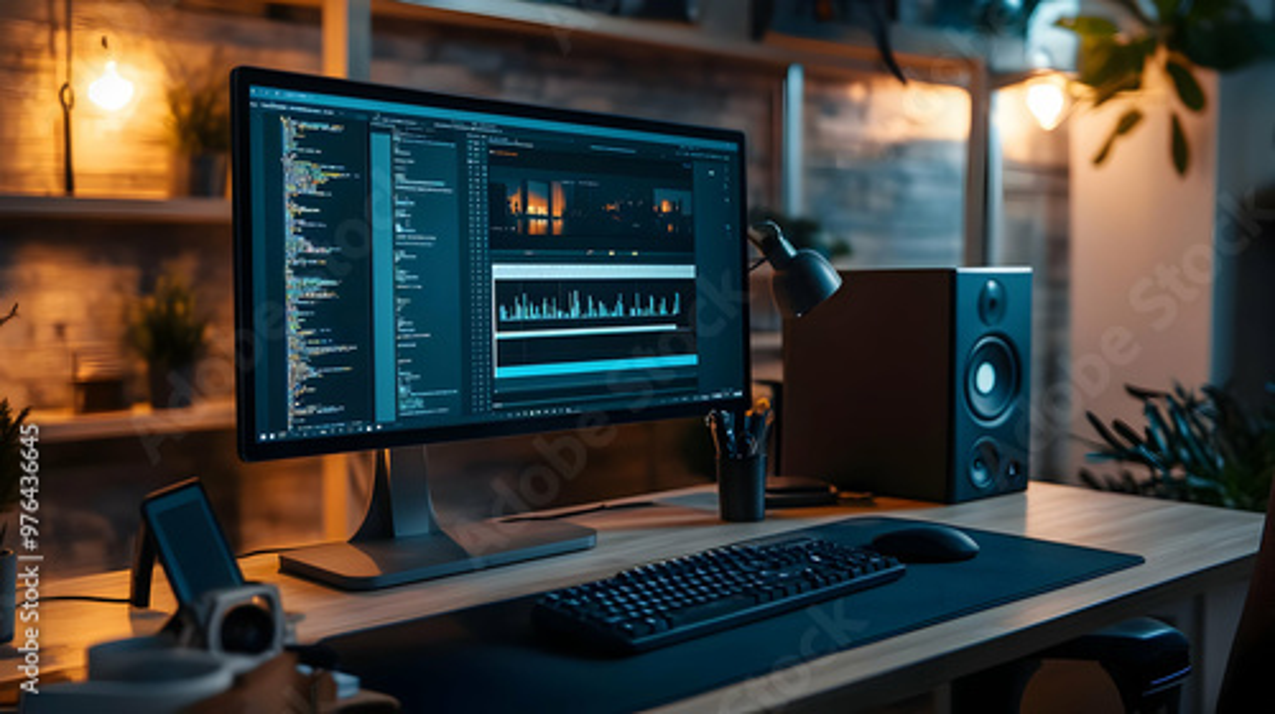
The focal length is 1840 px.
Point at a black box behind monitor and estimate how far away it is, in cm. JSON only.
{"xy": [911, 383], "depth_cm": 238.9}
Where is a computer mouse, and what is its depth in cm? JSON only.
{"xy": [926, 544], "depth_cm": 198.7}
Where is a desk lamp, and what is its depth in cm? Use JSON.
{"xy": [794, 302], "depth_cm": 222.7}
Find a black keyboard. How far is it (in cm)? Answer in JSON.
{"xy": [707, 592], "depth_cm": 177.8}
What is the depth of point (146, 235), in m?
3.022
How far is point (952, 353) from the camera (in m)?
2.343
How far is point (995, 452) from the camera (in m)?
2.416
